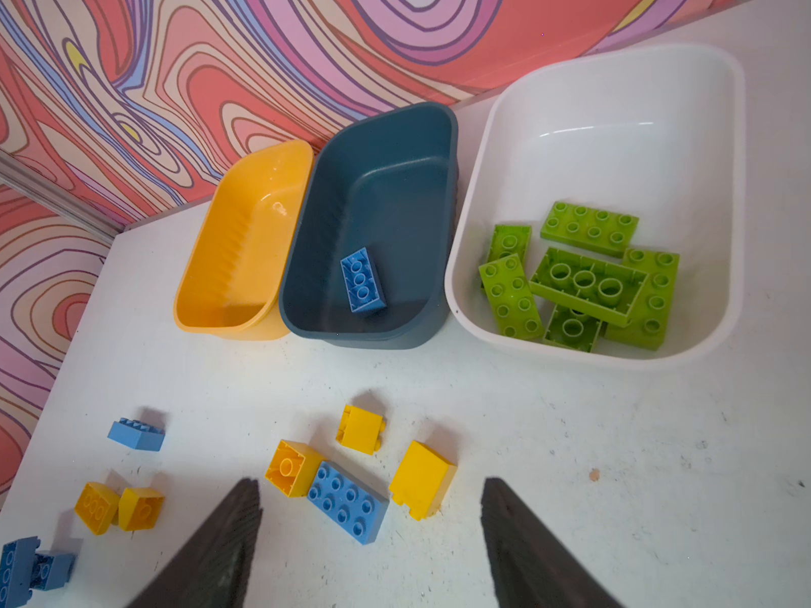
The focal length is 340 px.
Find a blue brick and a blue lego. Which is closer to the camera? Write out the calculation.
Blue brick: at (133, 433), depth ~ 40.8 cm
Blue lego: at (339, 495), depth ~ 28.2 cm
Compare the depths: 28.2 < 40.8
Closer: blue lego
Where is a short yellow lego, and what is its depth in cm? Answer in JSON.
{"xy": [423, 478], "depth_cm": 24.7}
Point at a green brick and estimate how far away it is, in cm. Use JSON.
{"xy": [599, 231], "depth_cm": 27.5}
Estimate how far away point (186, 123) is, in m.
0.526
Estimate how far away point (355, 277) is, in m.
0.374
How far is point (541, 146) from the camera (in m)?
0.341
